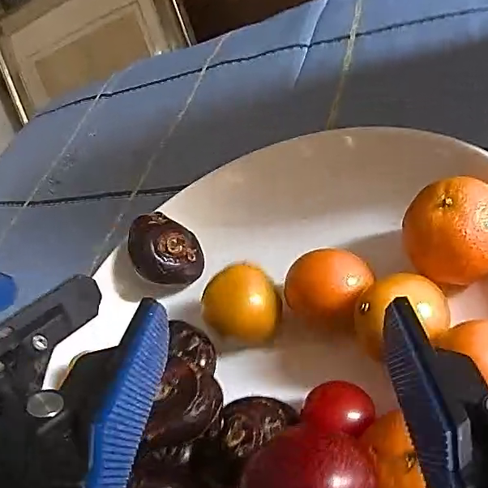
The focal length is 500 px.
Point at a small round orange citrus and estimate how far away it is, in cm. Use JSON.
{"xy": [325, 283], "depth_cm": 20.5}
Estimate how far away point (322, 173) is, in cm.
27.9
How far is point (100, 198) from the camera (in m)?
0.410
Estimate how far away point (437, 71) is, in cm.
34.1
